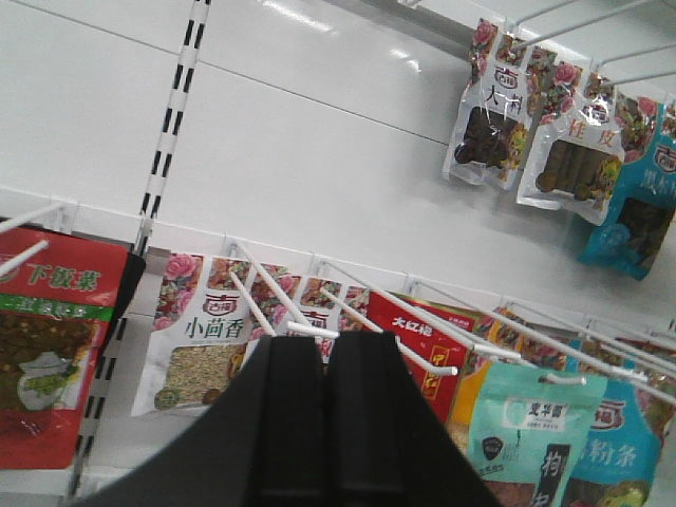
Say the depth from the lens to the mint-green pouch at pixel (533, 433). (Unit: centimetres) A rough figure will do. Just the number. 46
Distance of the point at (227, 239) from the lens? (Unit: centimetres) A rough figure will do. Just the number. 59
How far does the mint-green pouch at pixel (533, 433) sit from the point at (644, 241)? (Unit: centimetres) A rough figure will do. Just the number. 46
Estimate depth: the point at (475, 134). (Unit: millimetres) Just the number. 638
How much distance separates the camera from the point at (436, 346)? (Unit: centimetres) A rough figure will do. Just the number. 66
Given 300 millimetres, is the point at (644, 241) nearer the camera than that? no
